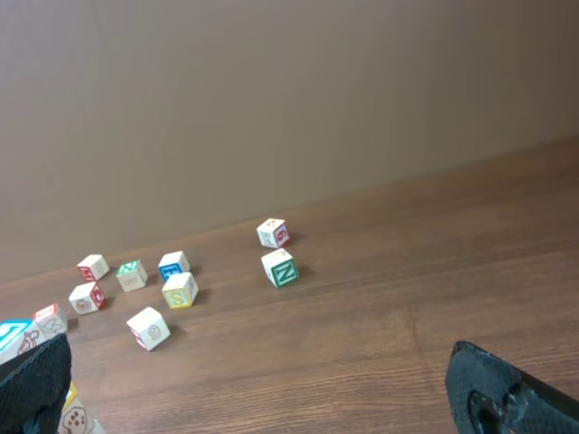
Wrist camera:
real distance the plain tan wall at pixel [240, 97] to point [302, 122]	4 in.
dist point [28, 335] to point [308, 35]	19 in.
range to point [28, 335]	9 in.
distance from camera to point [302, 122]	23 in.
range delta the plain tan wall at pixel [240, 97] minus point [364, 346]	9 in.
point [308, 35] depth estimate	21 in.
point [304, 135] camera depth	24 in.
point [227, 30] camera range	21 in.
